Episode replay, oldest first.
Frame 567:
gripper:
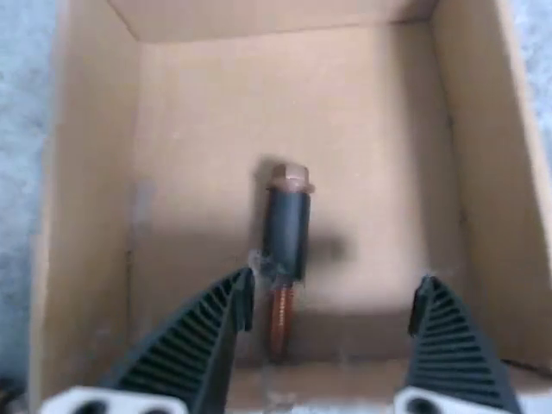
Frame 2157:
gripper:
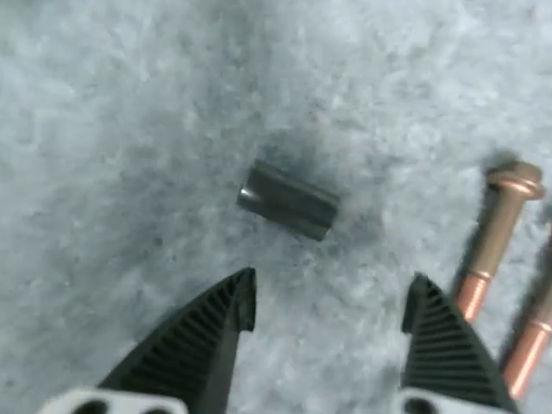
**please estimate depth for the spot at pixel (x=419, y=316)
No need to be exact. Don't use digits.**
One hundred four millimetres

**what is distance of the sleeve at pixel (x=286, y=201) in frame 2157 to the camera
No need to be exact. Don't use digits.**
One hundred thirty-seven millimetres

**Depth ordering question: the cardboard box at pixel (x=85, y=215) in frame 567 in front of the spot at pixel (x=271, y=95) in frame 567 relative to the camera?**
Yes

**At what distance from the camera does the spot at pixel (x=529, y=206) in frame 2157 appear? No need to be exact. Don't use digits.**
One hundred sixty-six millimetres

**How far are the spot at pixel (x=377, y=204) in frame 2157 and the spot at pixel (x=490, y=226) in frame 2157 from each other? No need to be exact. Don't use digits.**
Forty-five millimetres

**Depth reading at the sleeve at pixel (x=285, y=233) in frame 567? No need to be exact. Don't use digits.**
One hundred fifty-seven millimetres

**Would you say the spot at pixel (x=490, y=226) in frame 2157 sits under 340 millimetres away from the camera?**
Yes

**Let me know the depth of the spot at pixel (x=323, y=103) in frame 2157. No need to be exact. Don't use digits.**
One hundred sixty-three millimetres

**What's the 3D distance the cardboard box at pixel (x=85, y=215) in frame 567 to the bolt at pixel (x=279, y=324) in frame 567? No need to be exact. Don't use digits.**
Eighty-three millimetres

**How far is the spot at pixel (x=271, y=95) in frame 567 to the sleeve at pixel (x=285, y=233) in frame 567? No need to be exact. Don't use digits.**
Seventy-four millimetres

